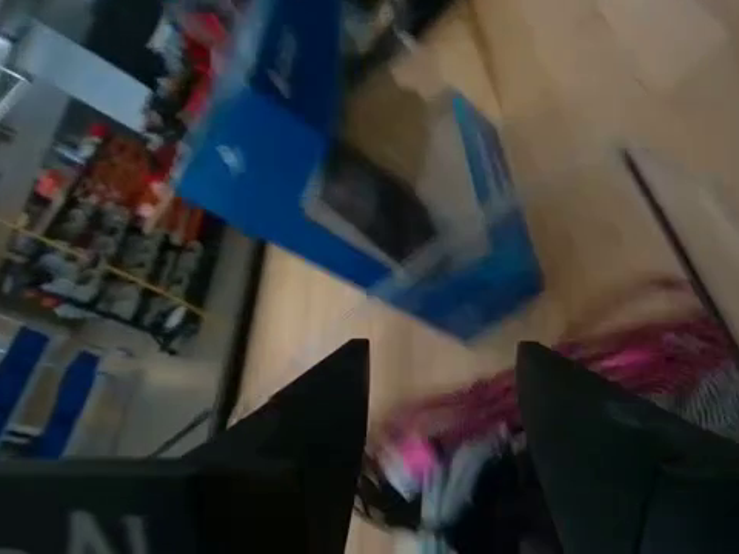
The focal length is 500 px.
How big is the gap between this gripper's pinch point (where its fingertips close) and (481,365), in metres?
0.19

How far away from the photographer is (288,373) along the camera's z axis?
48.8 cm

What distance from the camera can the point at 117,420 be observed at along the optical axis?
13.882 ft

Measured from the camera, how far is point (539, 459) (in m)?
0.09

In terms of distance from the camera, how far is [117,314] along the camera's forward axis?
4.11m

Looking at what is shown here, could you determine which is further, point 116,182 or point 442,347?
point 116,182

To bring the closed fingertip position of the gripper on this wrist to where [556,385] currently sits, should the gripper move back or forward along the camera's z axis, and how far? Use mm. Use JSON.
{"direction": "back", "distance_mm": 26}

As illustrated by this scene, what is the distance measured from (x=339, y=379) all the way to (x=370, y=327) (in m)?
0.32

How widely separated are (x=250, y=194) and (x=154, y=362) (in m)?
4.84

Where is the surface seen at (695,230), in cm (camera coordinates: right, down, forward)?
(15.0, -2.2, 21.8)

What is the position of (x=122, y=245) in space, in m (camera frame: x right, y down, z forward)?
(-2.019, -0.257, 4.245)

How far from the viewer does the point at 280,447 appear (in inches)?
2.47

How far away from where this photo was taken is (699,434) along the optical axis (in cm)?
6.2

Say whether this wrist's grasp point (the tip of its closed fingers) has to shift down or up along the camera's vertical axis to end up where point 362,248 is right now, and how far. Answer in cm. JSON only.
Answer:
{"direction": "up", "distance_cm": 3.4}

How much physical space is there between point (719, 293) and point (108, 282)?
4475 millimetres

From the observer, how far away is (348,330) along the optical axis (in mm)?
431

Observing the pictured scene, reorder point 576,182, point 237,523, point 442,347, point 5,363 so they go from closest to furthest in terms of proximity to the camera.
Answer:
point 237,523
point 576,182
point 442,347
point 5,363

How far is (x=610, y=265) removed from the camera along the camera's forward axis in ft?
0.81

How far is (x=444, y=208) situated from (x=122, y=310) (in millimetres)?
4369

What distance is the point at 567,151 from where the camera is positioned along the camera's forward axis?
30.9 centimetres

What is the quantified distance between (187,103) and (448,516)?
2729 millimetres

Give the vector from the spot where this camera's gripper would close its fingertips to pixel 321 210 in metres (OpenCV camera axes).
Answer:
(-0.040, -0.050, 0.119)

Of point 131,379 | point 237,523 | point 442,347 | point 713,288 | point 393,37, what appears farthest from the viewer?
point 131,379

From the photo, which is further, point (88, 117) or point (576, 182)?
point (88, 117)

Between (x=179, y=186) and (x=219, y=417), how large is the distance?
379 mm

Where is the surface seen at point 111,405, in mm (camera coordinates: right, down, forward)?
(-2116, 1063, 4248)
